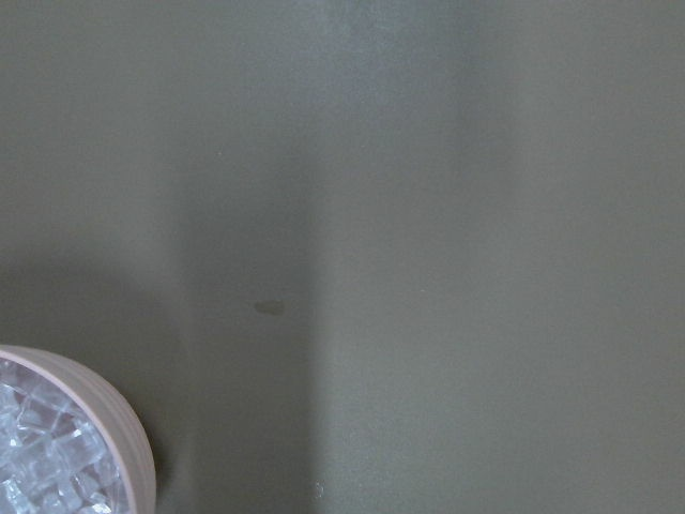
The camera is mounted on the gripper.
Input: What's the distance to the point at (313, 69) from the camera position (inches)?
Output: 14.1 in
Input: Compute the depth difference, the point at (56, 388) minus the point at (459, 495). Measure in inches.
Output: -1.9 in
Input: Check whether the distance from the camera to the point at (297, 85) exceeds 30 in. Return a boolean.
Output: False
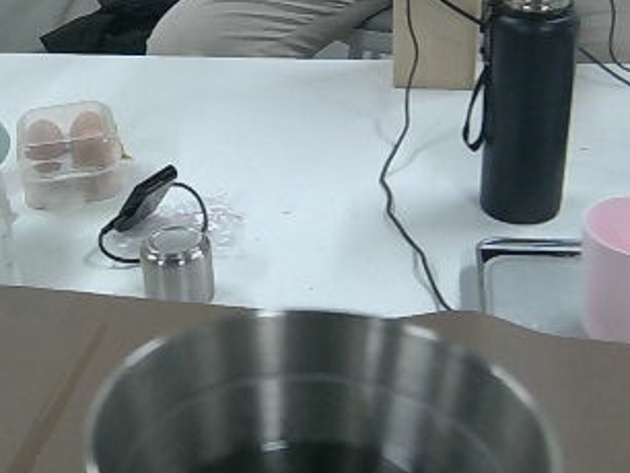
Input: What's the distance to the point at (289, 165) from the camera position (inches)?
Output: 38.2 in
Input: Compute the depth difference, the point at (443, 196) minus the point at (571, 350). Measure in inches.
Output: 14.4 in
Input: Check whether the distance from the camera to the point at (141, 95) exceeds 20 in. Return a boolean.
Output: True
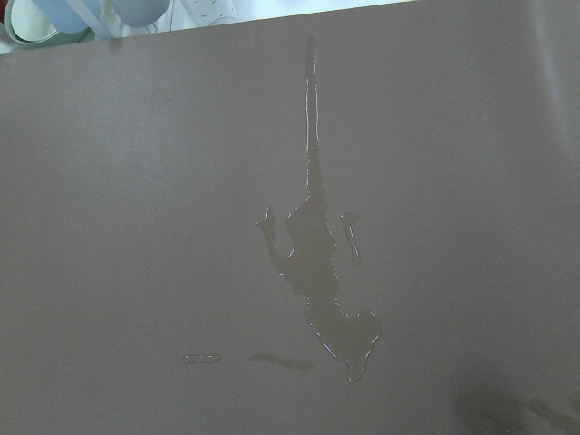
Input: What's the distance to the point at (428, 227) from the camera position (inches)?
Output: 15.0 in
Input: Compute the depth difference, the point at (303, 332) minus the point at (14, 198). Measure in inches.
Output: -4.2 in
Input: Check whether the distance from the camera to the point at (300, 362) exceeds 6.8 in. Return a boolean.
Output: True
